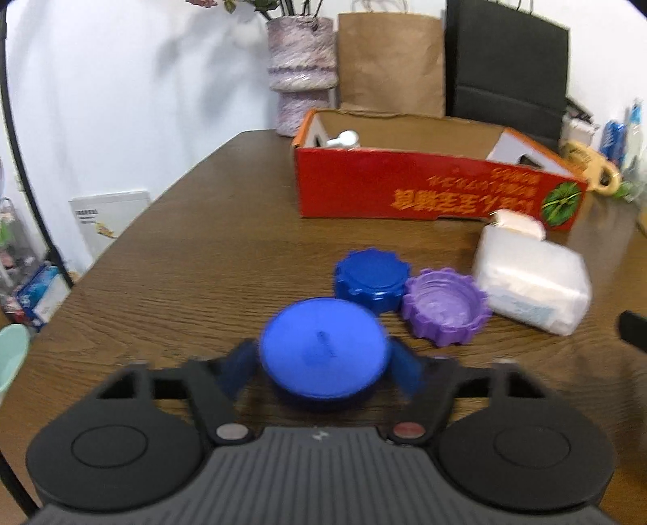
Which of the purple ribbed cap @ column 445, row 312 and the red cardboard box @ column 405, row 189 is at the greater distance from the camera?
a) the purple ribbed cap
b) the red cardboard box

b)

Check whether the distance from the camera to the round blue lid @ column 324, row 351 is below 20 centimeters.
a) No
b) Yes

b)

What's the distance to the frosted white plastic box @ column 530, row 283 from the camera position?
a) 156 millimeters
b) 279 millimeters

a)

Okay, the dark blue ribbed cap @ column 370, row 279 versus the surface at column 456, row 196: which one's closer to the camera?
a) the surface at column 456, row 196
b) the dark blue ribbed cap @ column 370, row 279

b)

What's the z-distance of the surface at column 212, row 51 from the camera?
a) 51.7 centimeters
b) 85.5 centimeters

a)

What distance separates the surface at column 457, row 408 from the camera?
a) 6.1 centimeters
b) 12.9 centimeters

b)

